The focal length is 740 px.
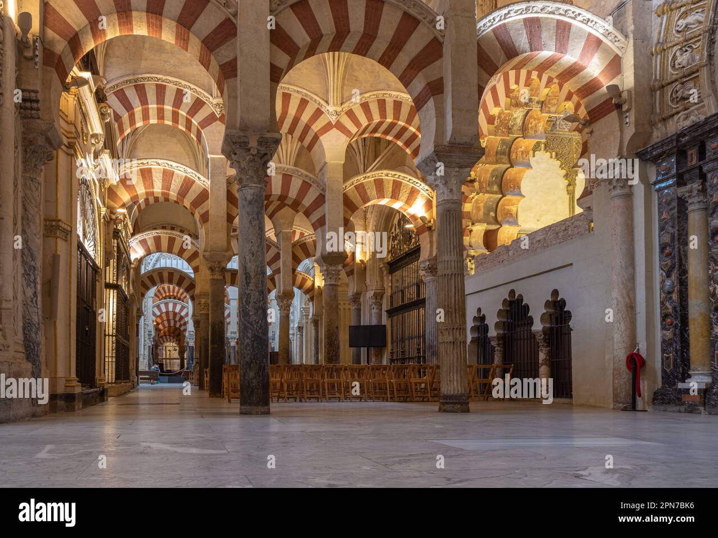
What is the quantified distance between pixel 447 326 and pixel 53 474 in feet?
22.3

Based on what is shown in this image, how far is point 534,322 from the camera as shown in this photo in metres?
14.2

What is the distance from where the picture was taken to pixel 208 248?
656 inches

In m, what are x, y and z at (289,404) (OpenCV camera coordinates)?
(-1.18, 2.31, 12.66)

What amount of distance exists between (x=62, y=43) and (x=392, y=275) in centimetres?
1687

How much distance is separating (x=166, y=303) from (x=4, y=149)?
4203 cm

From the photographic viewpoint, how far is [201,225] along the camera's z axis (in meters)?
18.8

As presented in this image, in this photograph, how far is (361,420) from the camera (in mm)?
8344

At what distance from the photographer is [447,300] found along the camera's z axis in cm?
999

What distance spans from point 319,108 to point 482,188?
4104 millimetres

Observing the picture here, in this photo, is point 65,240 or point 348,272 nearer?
point 65,240

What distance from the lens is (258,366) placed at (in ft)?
30.5

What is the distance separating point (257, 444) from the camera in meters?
5.31

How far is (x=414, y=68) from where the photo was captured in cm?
1060

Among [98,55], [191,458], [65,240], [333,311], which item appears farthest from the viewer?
[333,311]

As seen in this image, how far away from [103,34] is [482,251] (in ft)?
32.0

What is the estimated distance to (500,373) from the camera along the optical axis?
15870mm

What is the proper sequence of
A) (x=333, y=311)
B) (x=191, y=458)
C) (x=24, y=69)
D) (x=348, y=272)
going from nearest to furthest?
(x=191, y=458) → (x=24, y=69) → (x=333, y=311) → (x=348, y=272)

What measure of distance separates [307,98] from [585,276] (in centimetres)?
642

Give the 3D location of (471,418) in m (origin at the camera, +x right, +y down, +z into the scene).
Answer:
(1.32, 1.76, 8.78)

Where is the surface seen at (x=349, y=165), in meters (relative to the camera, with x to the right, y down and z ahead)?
(-0.26, -2.96, 21.28)

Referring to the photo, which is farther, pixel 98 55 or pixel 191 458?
pixel 98 55
